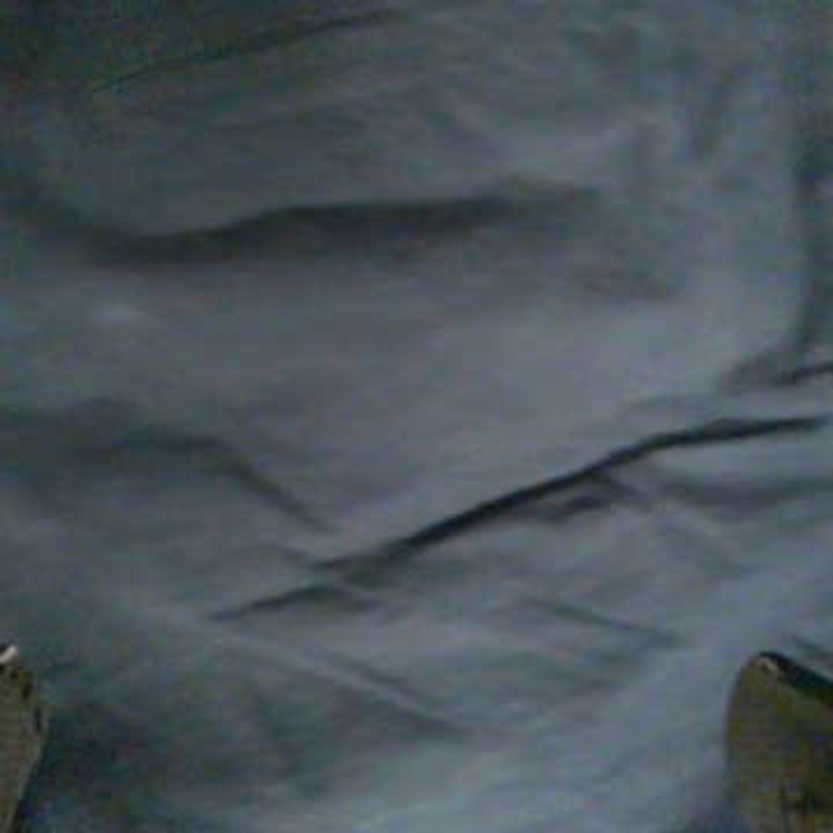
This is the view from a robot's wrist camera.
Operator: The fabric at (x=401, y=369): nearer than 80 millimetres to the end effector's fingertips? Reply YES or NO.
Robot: NO.
